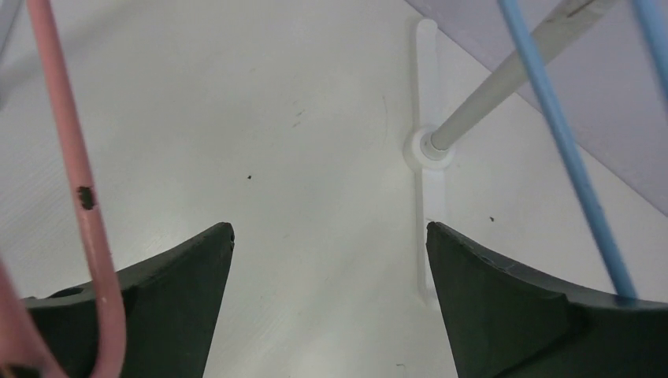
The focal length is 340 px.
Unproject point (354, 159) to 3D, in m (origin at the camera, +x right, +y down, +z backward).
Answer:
(0.027, -0.037, -0.414)

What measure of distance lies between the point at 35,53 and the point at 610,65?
2.116 feet

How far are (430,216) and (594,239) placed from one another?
23.9 centimetres

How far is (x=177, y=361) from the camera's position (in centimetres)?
9.6

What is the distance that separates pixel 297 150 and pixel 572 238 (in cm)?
37.6

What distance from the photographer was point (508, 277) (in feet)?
0.28

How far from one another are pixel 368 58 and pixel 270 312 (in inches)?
13.29

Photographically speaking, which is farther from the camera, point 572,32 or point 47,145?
point 47,145

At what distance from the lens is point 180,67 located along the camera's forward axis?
0.40 m

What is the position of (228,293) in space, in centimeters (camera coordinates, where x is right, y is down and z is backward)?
(-10.7, 10.7, -35.2)

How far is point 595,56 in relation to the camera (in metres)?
0.39

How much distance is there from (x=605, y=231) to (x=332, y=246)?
14.43 inches

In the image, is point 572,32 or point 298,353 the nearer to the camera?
point 572,32

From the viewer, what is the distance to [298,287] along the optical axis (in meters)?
0.37

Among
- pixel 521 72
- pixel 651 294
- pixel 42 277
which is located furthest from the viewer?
pixel 651 294

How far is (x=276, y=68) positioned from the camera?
424mm

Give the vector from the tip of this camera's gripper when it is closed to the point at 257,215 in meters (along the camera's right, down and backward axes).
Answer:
(-0.081, 0.011, -0.227)

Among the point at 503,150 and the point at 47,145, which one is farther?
the point at 503,150

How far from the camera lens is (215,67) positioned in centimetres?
41.0

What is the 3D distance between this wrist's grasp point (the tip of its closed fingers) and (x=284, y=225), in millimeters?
237

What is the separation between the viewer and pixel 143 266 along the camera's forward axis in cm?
9.3

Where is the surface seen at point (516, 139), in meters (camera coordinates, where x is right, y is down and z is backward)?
(0.253, -0.069, -0.465)

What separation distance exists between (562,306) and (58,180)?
434 millimetres

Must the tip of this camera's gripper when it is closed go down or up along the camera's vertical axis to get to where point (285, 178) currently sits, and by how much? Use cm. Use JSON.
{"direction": "up", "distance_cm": 3.0}

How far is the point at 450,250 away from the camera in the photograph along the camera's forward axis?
120 millimetres

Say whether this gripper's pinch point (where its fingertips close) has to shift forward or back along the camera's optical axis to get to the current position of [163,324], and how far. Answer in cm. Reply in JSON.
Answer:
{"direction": "back", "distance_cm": 6.1}

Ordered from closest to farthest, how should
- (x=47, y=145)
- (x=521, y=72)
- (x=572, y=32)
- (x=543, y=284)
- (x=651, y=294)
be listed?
1. (x=543, y=284)
2. (x=572, y=32)
3. (x=521, y=72)
4. (x=47, y=145)
5. (x=651, y=294)
